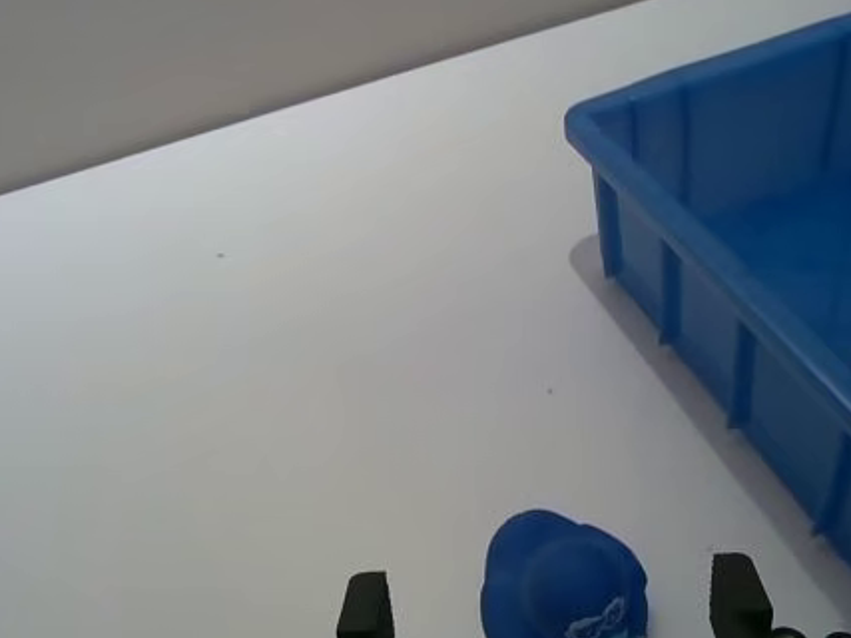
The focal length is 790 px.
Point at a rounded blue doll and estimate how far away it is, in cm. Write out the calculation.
Pixel: (563, 599)
Edges: (480, 591), (648, 618)
Apparent size = √((648 − 480)² + (618 − 591)²) = 170 px
Physical size ≈ 4.5 cm
Distance = focal length × physical size ÷ apparent size = 790 × 4.5 ÷ 170 = 20.9 cm
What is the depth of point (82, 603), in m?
0.255
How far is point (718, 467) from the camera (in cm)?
26.0
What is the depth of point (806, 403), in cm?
21.2
